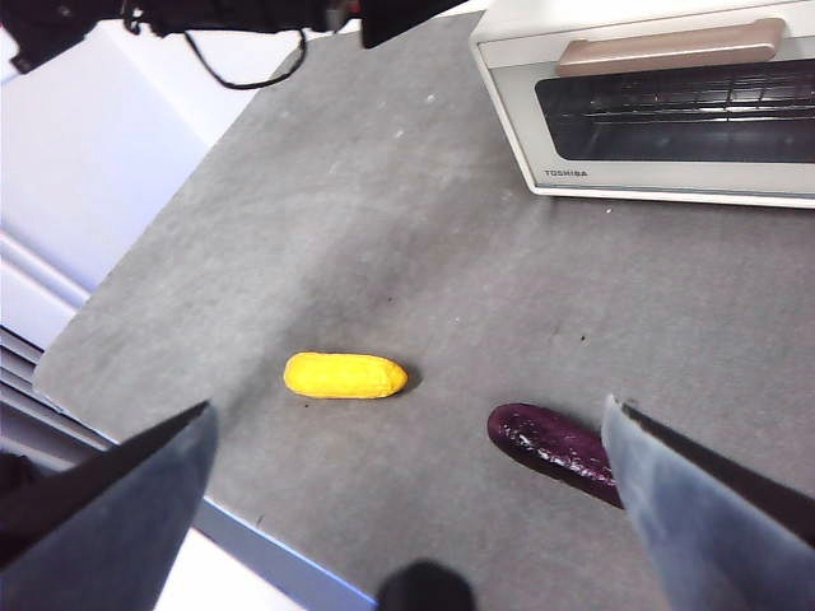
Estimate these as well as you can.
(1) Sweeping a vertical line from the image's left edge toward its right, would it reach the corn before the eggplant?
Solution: yes
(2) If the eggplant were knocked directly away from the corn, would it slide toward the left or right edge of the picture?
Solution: right
